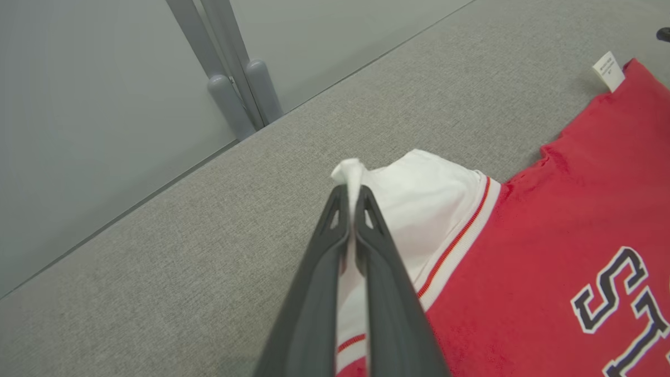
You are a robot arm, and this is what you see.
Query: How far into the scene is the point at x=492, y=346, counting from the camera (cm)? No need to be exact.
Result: Its depth is about 15 cm.
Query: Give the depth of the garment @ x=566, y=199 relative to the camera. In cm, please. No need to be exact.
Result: Approximately 19 cm.
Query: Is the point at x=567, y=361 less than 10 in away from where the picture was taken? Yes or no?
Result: yes
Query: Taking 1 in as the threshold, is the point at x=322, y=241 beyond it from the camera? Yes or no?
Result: yes
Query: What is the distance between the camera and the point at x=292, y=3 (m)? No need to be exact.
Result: Depth: 0.45 m.
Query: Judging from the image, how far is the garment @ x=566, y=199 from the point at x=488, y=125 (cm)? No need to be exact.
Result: Roughly 9 cm in a straight line.
